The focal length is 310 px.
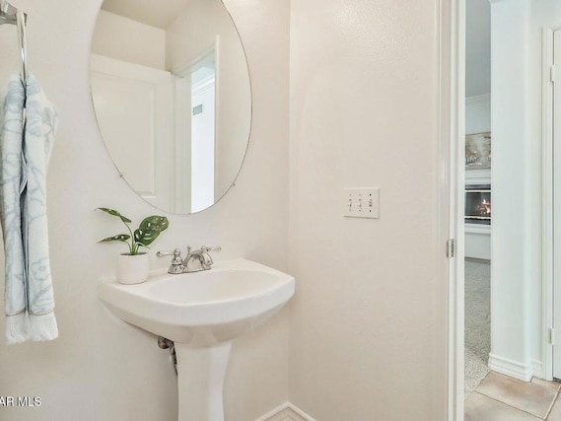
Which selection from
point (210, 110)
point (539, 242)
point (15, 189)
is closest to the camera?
point (15, 189)

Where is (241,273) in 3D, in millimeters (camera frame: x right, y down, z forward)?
(-154, 247, 1228)

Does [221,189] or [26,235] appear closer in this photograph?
[26,235]

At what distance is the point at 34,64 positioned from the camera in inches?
36.9

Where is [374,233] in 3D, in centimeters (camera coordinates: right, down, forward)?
(37, 9, 122)

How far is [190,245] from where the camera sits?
1.26 m

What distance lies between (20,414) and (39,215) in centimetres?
73

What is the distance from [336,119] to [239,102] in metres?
0.44

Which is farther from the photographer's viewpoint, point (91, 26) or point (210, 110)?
point (210, 110)

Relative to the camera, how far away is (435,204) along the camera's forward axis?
1.05 metres

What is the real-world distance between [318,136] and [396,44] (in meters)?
0.47

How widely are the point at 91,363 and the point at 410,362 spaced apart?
1088 mm

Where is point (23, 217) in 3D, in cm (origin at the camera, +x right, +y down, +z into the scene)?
(-49, 1, 61)

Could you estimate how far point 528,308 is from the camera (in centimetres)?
190

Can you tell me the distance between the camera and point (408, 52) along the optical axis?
1.11 metres

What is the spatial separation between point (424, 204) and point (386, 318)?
1.48ft

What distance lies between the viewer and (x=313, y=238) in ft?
4.83

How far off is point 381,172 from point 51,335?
3.55 feet

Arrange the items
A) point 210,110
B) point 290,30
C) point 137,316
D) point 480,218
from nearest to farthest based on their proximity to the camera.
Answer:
point 137,316, point 210,110, point 290,30, point 480,218

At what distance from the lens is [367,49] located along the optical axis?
1.23 metres

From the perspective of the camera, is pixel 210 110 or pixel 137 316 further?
pixel 210 110

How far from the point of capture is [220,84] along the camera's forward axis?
1.35m

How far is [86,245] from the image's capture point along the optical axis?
1.03 m
